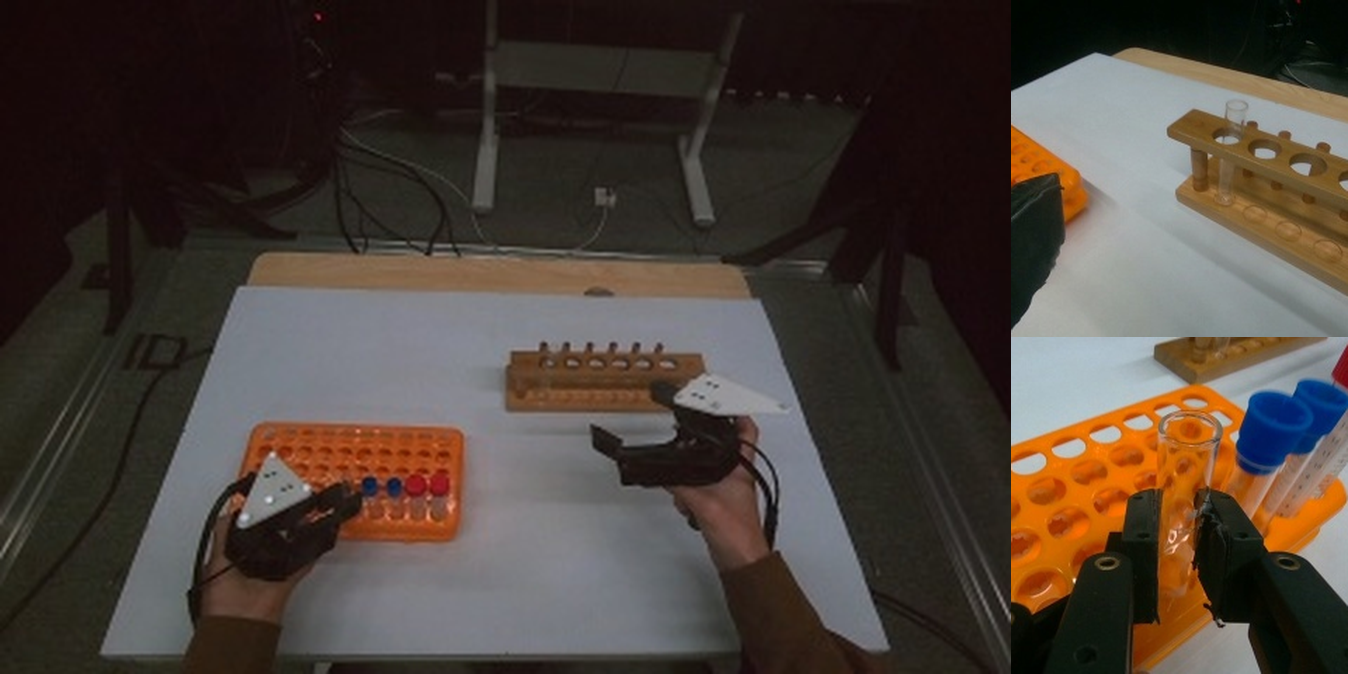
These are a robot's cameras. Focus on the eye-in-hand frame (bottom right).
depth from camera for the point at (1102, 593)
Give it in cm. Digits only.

6.1

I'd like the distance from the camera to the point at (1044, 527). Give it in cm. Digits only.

12.6

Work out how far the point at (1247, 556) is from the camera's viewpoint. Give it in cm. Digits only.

7.7

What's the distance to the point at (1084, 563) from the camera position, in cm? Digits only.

7.1

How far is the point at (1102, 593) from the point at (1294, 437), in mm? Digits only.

58

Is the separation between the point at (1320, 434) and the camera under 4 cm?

No

